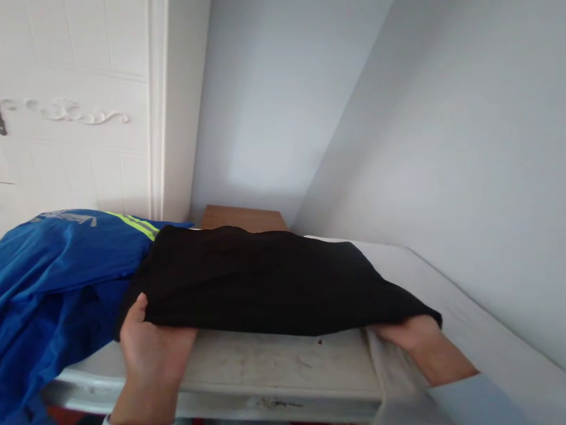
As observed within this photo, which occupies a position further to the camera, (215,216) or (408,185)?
(215,216)

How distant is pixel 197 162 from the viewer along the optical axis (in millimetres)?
1238

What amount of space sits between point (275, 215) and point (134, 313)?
3.762 feet

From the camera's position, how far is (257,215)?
1354 millimetres

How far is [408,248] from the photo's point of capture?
0.764 metres

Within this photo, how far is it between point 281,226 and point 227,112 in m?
0.940

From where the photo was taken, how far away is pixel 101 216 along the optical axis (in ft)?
1.499

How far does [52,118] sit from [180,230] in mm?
540

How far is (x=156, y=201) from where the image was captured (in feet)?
2.232

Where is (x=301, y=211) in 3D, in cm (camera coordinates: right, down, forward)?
(10.8, -2.0, 153.0)

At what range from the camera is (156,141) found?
1.816 ft

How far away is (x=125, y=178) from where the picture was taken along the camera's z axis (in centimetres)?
60.2

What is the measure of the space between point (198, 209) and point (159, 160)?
0.825m

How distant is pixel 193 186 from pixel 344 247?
102.6 cm

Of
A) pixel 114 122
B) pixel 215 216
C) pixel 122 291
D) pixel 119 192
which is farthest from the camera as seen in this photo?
pixel 215 216

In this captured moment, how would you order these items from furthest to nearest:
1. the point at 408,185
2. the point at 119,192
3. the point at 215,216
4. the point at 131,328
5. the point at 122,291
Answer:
the point at 215,216
the point at 408,185
the point at 119,192
the point at 122,291
the point at 131,328

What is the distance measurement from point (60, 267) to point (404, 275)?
68.4 cm

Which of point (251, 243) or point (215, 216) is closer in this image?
point (251, 243)

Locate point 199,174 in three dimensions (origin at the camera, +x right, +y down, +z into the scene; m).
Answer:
(-0.529, -0.323, 1.281)

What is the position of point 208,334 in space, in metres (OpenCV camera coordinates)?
(-0.109, 0.230, 0.317)

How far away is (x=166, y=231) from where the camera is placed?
0.487 m

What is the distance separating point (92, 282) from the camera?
0.296 metres
